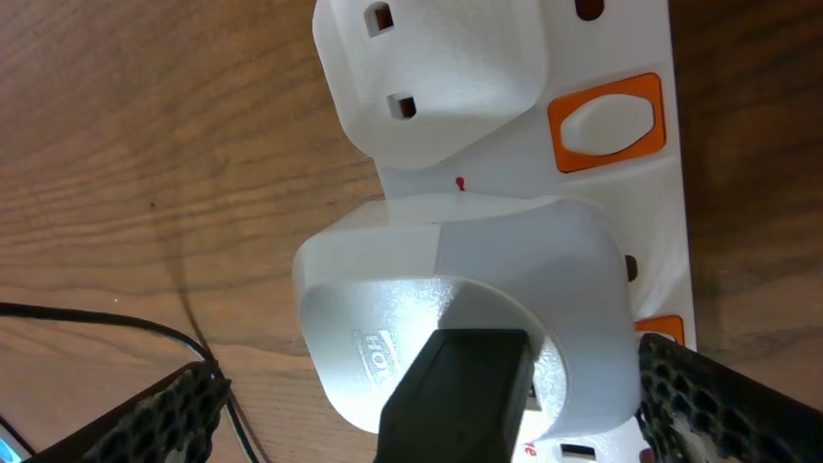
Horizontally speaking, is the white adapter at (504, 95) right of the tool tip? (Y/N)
Y

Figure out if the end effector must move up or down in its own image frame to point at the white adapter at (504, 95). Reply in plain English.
Up, toward the white adapter at (504, 95).

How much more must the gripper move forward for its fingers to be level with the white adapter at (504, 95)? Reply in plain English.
Approximately 0.5 inches.

